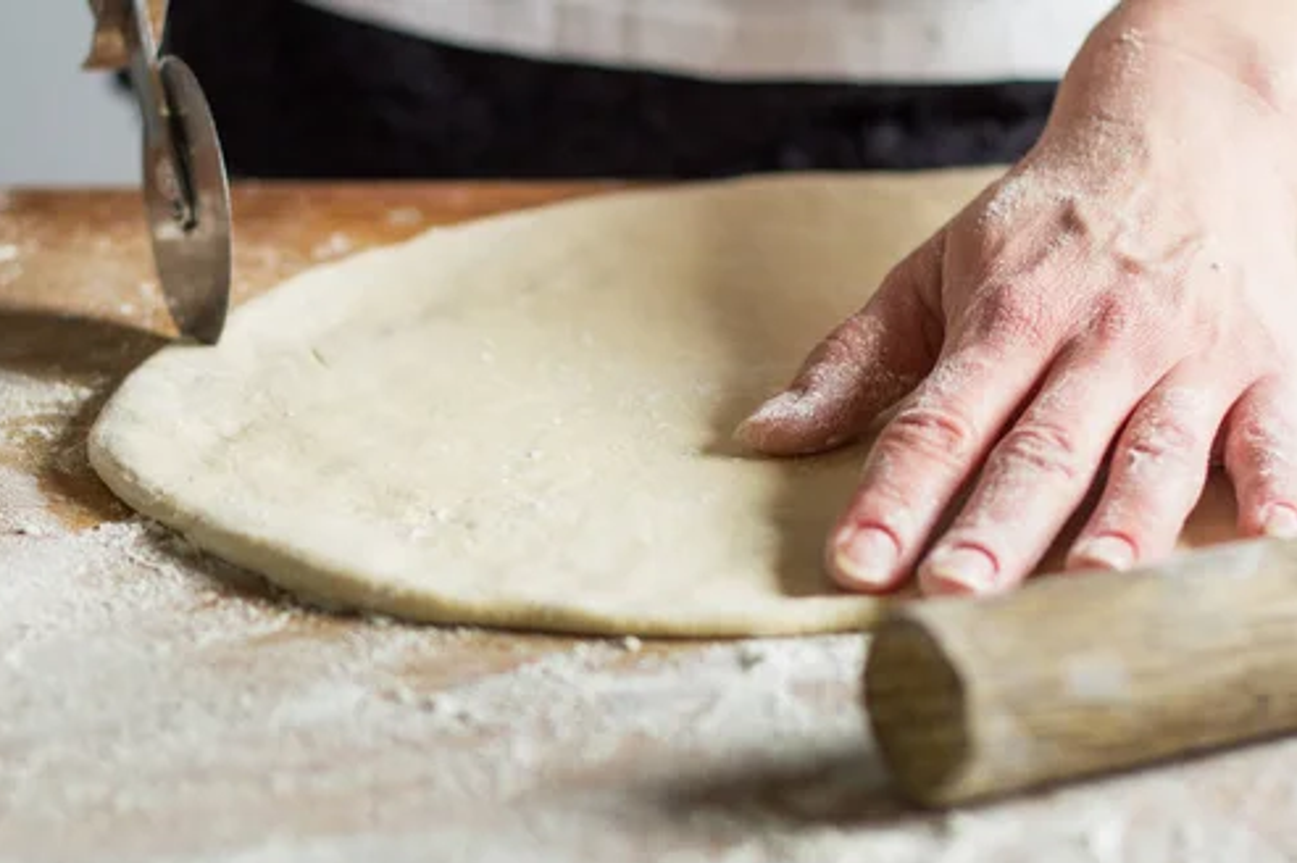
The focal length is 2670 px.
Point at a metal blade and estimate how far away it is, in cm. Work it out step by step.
Pixel: (190, 206)
Edge pixels: (174, 59), (206, 343)
Size in pixels = √((206 − 174)² + (343 − 59)²) = 286 px
Actual size ≈ 7.4 cm
Distance = focal length × actual size ÷ size in pixels = 2670 × 7.4 ÷ 286 = 69.1 cm
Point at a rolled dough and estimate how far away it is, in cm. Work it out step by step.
Pixel: (540, 417)
Edge pixels: (106, 480), (1219, 488)
Size in pixels = √((1219 − 106)² + (488 − 480)²) = 1113 px
Actual size ≈ 27.2 cm
Distance = focal length × actual size ÷ size in pixels = 2670 × 27.2 ÷ 1113 = 65.3 cm
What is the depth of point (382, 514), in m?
0.604
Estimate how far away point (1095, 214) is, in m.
0.633
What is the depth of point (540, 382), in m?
0.674
